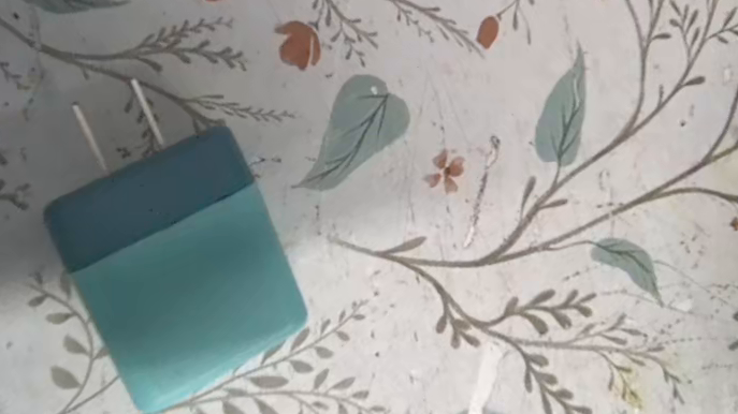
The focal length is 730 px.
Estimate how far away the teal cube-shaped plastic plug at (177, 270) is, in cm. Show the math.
Physical size ≈ 4.0 cm
Edge pixels: (90, 315), (272, 223)
Size in the image = √((272 - 90)² + (315 - 223)²) = 204 px
Depth = focal length × physical size / size in the image = 730 × 4.0 / 204 = 14.3 cm
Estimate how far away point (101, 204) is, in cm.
14.4
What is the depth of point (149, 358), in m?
0.147
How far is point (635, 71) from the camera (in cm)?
21.0
